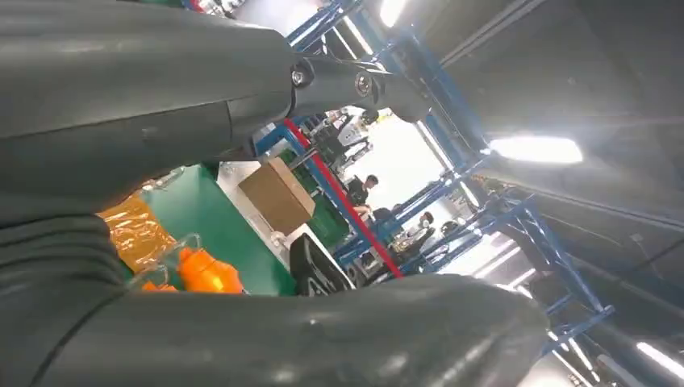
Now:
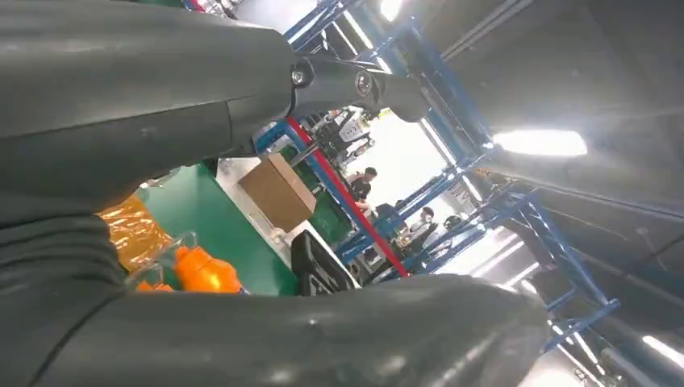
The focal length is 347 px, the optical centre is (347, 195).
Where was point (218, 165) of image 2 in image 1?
[219, 169]
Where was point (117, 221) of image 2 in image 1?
[123, 222]
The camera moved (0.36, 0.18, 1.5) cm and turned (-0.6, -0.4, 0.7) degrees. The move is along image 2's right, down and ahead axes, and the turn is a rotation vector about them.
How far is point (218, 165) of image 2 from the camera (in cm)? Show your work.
Same point in image 1: (219, 169)
Lens distortion: small
Without the rotation = (219, 169) rotated by (0.6, 0.4, -0.7) degrees = (221, 167)
Parallax in x = 221 − 218 = 3 px, too small to triangulate
Estimated depth ≈ 91.0 cm
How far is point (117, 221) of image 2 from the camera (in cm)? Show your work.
Same point in image 1: (123, 222)
Lens distortion: small
Without the rotation = (123, 222) rotated by (0.6, 0.4, -0.7) degrees = (127, 221)
Parallax in x = 127 − 117 = 10 px
Pixels from centre = 127 − 347 = -220 px
Depth = (focal length × move right − pixels from centre × move ahead) / parallax = (347 × 0.36 − (-220) × 1.5) / 10 = (124.92 − (-330)) / 10 = 454.92 / 10 = 45.5 cm
